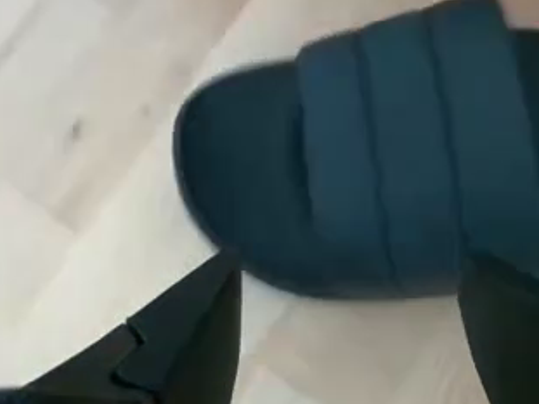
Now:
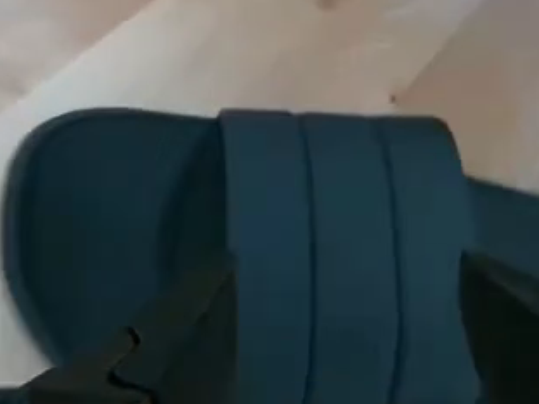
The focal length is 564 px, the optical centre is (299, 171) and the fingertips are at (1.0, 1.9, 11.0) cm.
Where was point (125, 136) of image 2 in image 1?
[243, 91]
